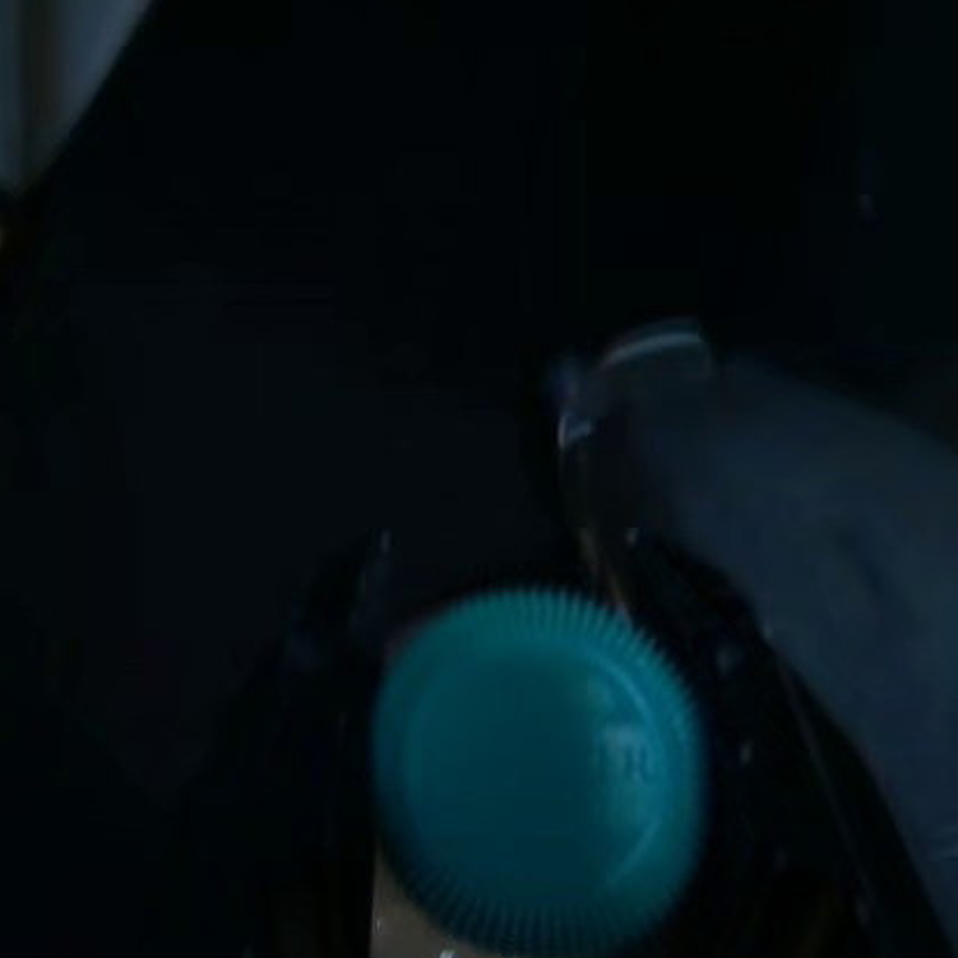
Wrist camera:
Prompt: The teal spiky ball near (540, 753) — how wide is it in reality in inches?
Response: 1.1 inches

